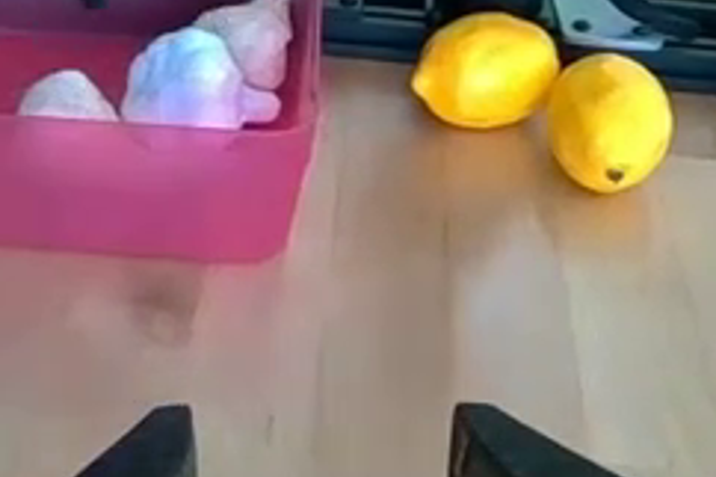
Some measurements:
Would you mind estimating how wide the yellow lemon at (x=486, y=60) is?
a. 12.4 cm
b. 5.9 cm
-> b
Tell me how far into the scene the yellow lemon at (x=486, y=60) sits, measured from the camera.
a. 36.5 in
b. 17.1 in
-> b
